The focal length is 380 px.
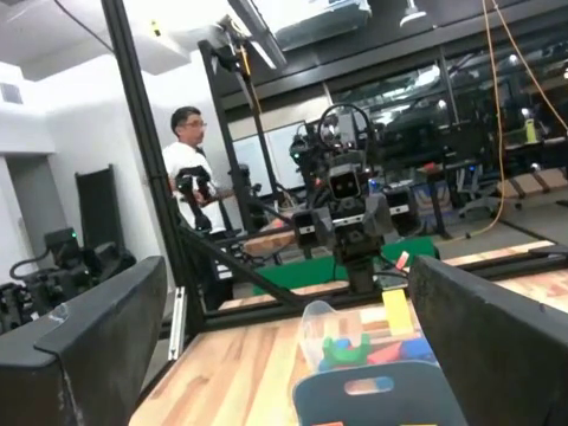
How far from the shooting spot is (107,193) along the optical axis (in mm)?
4235

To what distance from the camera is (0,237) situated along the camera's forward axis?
3682 millimetres

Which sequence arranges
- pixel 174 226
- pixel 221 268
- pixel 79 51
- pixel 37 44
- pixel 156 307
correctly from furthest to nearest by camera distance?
pixel 79 51
pixel 37 44
pixel 221 268
pixel 174 226
pixel 156 307

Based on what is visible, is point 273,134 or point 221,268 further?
point 273,134

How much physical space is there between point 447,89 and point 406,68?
0.491 metres

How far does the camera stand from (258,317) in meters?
0.801

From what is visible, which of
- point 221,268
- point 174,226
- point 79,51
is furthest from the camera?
point 79,51

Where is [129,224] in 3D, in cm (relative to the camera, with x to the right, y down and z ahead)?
(-177.9, 12.9, 432.4)

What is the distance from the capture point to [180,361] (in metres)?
0.706

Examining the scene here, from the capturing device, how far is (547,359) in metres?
0.067

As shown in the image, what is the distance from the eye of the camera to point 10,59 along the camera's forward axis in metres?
3.890

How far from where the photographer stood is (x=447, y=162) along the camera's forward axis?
4245 mm

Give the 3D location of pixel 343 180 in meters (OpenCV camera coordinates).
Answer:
(0.091, -0.050, 0.604)

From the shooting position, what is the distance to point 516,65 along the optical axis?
410.6 centimetres

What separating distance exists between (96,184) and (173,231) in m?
3.966

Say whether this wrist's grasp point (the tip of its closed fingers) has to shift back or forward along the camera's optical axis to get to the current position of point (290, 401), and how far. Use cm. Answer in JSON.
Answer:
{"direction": "forward", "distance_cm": 38.7}

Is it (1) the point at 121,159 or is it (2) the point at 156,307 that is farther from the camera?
(1) the point at 121,159

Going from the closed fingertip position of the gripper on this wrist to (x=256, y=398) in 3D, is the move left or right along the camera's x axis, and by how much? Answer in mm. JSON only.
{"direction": "left", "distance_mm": 42}

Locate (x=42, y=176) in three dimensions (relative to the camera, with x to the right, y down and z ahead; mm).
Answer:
(-2871, -427, 4368)

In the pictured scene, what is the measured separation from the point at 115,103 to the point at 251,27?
5.852 feet

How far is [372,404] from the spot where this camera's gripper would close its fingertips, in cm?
30.5

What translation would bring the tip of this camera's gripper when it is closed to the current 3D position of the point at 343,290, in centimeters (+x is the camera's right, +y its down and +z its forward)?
(11.9, 14.3, 70.3)

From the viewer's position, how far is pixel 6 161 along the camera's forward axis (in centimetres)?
396.1

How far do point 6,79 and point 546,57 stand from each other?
18.969 feet

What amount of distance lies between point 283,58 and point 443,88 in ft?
5.707

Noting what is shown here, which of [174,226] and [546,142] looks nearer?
[174,226]

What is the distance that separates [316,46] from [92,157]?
9.290 feet
